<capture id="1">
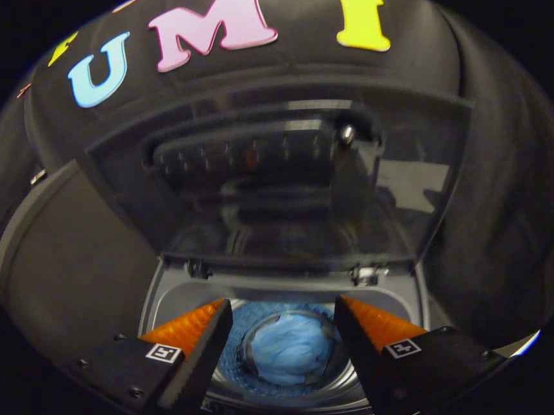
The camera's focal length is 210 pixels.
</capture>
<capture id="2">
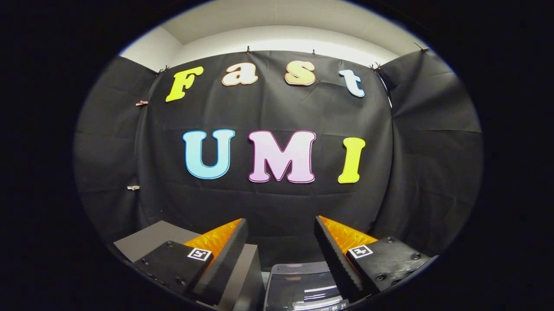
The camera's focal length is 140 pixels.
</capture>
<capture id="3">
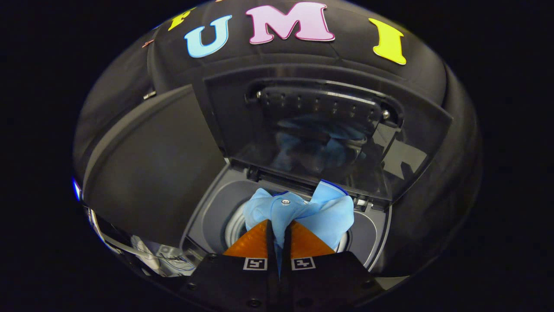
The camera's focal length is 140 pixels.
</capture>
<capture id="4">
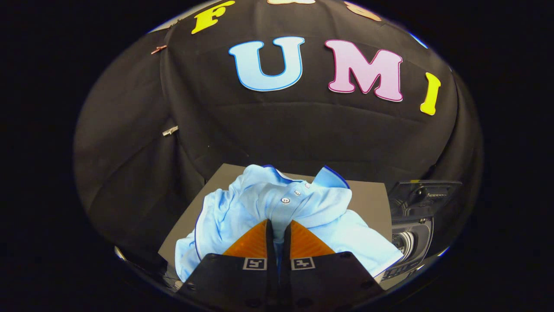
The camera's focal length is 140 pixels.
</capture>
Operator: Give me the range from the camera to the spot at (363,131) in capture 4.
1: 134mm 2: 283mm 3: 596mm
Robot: 3
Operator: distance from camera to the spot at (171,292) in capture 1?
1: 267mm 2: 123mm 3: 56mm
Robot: 1
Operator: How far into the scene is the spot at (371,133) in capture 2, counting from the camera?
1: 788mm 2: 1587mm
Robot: 1
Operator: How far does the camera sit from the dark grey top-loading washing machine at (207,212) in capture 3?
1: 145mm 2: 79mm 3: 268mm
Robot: 3
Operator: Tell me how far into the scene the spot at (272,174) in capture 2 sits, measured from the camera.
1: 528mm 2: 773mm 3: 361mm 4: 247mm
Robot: 2
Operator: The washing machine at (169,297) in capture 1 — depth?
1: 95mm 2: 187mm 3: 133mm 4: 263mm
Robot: 4
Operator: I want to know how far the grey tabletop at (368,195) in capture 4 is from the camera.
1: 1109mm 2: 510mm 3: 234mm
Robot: 3
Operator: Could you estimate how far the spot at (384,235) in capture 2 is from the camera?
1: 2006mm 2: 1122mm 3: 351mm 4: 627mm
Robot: 4
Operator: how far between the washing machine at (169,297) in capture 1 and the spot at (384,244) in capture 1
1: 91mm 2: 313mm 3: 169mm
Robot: 2
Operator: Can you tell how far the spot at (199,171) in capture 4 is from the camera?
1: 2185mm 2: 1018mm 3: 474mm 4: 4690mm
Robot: 2
